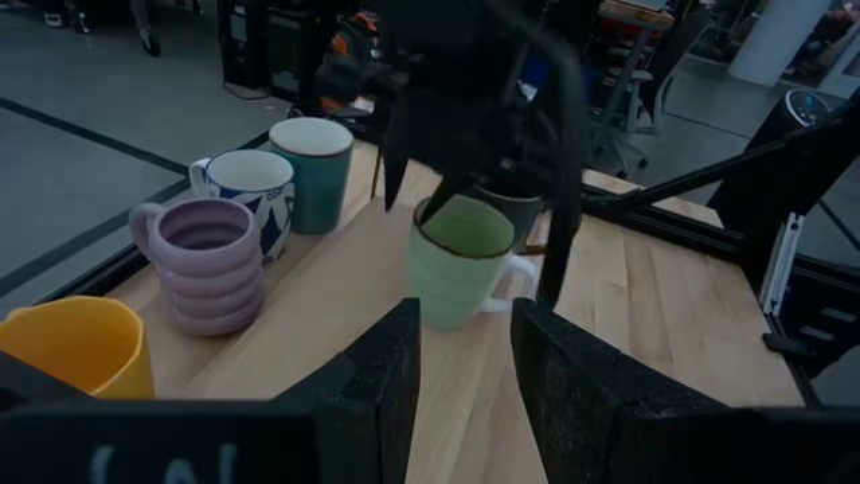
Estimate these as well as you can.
(1) Which direction, right or left, is a sideways-moving arm going if it passes over the orange mug at pixel (75,336) before the blue mug at pixel (312,140)?
Solution: Right
(2) Suppose the camera faces due south. Is the white patterned mug at pixel (246,175) on the west or east side of the orange mug at pixel (75,336)?
Solution: West
(3) If the picture stays fixed, which way must the frame move to put the white patterned mug at pixel (246,175) in the centre, left or right?
Solution: Left
(4) Moving straight from the camera at a steady speed, which of the white patterned mug at pixel (246,175) or the orange mug at pixel (75,336) would be reached sooner?
Solution: The orange mug
